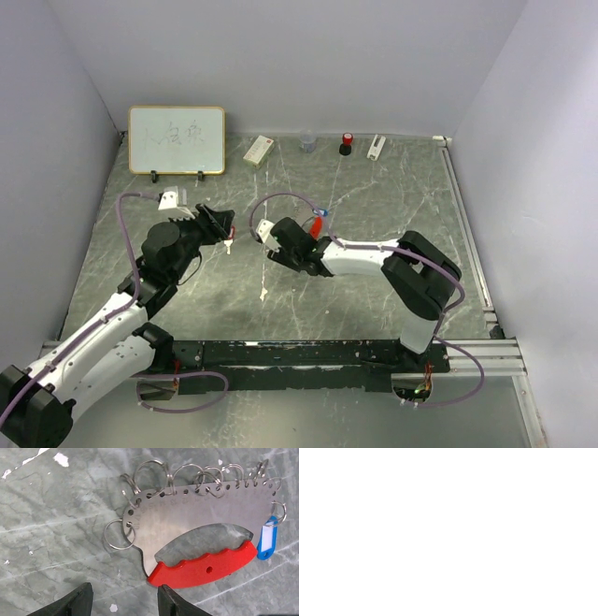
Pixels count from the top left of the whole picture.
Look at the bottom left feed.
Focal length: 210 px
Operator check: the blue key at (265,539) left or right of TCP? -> Right.
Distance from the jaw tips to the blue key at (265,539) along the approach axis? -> ~69 mm.
